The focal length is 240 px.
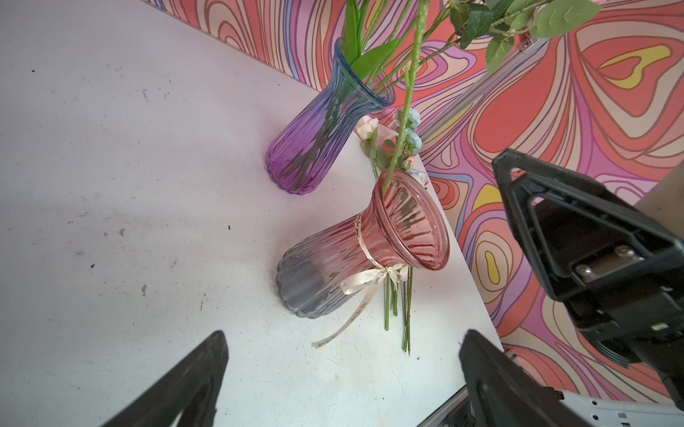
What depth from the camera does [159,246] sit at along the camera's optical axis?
0.271 m

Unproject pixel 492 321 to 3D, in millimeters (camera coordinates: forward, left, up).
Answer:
(730, -453, -320)

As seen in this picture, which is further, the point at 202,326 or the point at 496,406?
the point at 202,326

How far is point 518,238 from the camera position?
0.541ft

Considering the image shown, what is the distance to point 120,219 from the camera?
26.0 centimetres

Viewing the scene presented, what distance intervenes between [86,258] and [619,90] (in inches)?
40.45

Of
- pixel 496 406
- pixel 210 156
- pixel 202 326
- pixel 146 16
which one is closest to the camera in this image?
pixel 496 406

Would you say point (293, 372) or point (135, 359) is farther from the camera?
point (293, 372)

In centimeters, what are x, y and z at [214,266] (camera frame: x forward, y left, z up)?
(29.7, 16.2, -6.6)

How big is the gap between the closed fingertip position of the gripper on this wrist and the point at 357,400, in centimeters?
31.4

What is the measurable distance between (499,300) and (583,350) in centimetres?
19.2

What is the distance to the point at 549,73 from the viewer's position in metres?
0.686

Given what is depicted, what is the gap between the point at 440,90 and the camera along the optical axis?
81.1 cm

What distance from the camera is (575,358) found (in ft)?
1.932

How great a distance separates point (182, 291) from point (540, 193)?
13.25 inches

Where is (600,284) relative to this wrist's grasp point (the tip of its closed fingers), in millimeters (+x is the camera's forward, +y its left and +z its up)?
(51, -156, 8)

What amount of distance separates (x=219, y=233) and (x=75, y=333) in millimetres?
148

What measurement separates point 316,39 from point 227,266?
0.537 metres

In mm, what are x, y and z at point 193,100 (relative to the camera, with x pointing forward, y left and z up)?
(388, 244, 165)

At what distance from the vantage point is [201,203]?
0.322 m

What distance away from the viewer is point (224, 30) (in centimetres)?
51.3

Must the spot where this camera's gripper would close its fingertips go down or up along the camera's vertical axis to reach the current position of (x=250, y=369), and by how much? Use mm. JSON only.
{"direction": "down", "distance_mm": 120}

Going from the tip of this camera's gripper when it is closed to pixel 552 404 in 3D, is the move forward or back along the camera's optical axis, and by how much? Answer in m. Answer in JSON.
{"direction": "back", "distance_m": 0.036}

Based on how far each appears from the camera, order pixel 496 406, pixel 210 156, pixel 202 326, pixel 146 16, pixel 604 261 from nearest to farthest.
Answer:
pixel 496 406
pixel 604 261
pixel 202 326
pixel 210 156
pixel 146 16

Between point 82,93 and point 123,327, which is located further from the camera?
point 82,93

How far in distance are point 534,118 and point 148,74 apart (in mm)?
920

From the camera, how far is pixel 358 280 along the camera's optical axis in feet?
0.763
